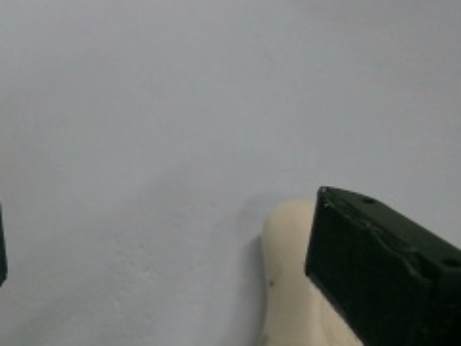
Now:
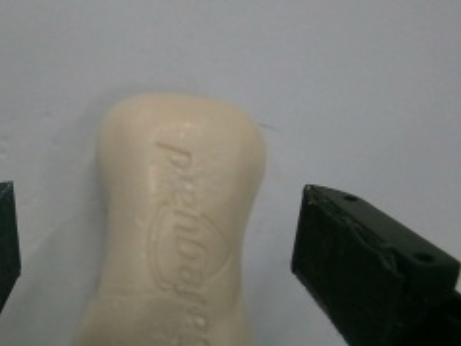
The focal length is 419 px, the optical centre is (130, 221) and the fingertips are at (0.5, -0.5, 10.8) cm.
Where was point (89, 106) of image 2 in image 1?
[246, 203]
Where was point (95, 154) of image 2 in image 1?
[252, 240]
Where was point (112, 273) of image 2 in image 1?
[284, 330]
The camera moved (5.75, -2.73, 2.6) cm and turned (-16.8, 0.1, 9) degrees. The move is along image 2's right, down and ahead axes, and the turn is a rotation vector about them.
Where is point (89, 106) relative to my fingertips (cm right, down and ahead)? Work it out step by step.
Same point in image 1: (246, 203)
Lens distortion: small
With the camera's turn undone = (246, 203) rotated by (16.8, -0.1, -9) degrees = (238, 55)
Disparity in x = 238 - 89 = 149 px
Pixels from centre = 238 - 130 = 108 px
Depth = (focal length · move right - pixels from centre · move ahead) / disparity = (419 · 5.75 - 108 · 2.6) / 149 = (2409.25 - 280.8) / 149 = 2128.45 / 149 = 14.3 cm
Right of the camera = (x - centre x) · depth / focal length = (89 - 130) · 14.3 / 419 = -1.4 cm
Down from the camera = (y - centre y) · depth / focal length = (106 - 221) · 14.3 / 419 = -3.9 cm
Offset = (right, down, depth) - fingertips = (-1.4, -3.9, 14.3) - (0.5, -0.5, 10.8) = (-1.9, -3.4, 3.5) cm
Between the fingers? no
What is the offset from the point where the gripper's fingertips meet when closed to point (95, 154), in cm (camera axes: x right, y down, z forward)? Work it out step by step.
Same point in image 1: (252, 240)
Lens distortion: small
With the camera's turn undone = (252, 240) rotated by (16.8, -0.1, -9) degrees = (247, 95)
Disparity in x = 247 - 95 = 152 px
Pixels from centre = 247 - 130 = 117 px
Depth = (focal length · move right - pixels from centre · move ahead) / disparity = (419 · 5.75 - 117 · 2.6) / 152 = (2409.25 - 304.2) / 152 = 2105.05 / 152 = 13.8 cm
Right of the camera = (x - centre x) · depth / focal length = (95 - 130) · 13.8 / 419 = -1.2 cm
Down from the camera = (y - centre y) · depth / focal length = (154 - 221) · 13.8 / 419 = -2.2 cm
Offset = (right, down, depth) - fingertips = (-1.2, -2.2, 13.8) - (0.5, -0.5, 10.8) = (-1.7, -1.7, 3.0) cm
Between the fingers? no
